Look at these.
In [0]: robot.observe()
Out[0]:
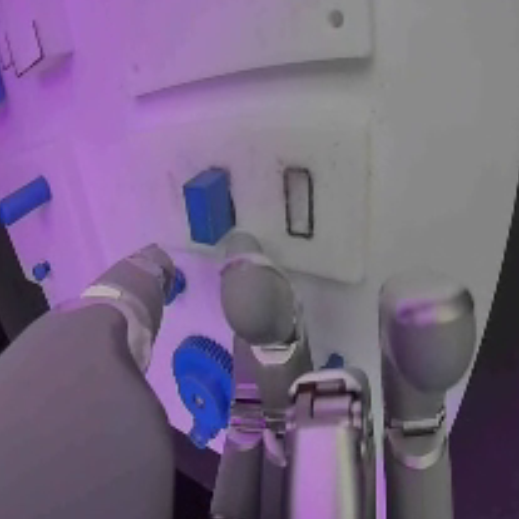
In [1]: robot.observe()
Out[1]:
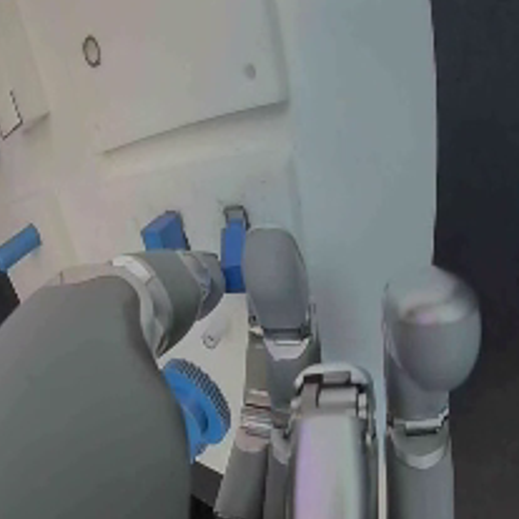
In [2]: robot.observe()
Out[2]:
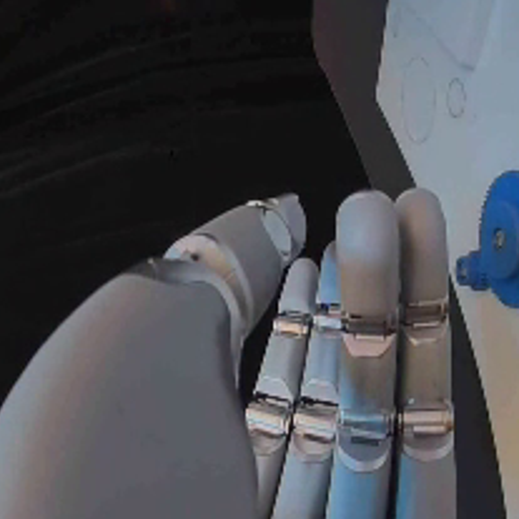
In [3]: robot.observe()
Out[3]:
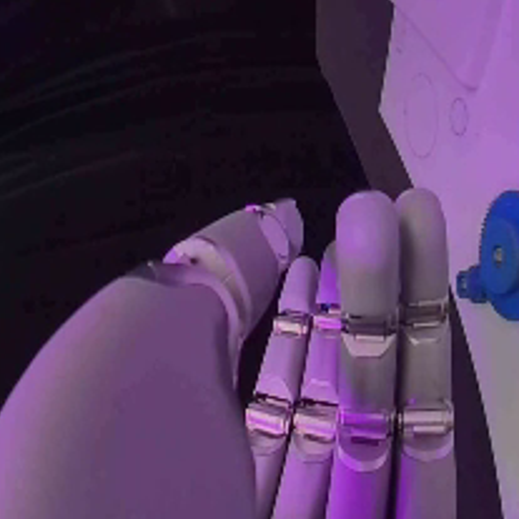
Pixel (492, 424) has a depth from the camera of eight inches.
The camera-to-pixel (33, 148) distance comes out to forty-six inches.
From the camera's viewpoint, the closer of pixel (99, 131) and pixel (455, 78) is pixel (455, 78).
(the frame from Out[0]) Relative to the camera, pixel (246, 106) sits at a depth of five inches.
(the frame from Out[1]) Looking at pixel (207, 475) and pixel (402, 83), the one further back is pixel (207, 475).
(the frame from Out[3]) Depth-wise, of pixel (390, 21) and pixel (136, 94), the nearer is pixel (390, 21).
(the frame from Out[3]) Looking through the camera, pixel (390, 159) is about fifteen inches away.
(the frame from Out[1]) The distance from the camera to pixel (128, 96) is six inches.
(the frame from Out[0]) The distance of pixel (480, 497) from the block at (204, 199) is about seven inches.
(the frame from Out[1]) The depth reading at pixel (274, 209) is five inches.
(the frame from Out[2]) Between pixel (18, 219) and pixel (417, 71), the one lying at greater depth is pixel (18, 219).
